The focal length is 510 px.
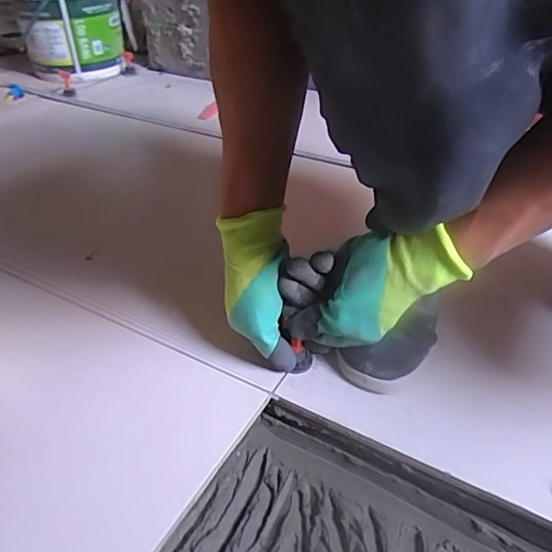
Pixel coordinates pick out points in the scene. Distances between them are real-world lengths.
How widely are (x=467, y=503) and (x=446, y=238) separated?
0.699ft

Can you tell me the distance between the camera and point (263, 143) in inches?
16.45

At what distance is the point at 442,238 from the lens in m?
0.37

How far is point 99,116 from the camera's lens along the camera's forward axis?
100.6 cm

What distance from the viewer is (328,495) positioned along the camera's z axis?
396 mm

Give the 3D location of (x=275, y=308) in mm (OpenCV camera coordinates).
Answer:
(0, 28, 446)

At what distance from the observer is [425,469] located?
0.42 m

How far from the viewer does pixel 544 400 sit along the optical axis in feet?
1.54

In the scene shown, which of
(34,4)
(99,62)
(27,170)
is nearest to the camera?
(27,170)

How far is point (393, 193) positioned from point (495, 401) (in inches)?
10.14

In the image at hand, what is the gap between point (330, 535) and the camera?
0.38m

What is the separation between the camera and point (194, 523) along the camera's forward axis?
1.266 feet

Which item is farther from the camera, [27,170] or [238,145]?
[27,170]

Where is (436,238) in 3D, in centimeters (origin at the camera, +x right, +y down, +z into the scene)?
(11.9, -2.8, 38.2)

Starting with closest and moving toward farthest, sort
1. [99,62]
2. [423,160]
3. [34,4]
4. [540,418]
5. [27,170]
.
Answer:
1. [423,160]
2. [540,418]
3. [27,170]
4. [34,4]
5. [99,62]

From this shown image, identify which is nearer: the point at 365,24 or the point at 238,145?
the point at 365,24

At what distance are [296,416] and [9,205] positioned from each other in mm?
657

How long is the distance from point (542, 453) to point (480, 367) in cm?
9.4

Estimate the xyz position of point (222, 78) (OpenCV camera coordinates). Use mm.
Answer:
(-42, -155, 401)

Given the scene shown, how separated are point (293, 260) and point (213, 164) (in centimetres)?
60.5

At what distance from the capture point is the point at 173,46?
114.5 centimetres

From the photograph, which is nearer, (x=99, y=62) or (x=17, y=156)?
(x=17, y=156)
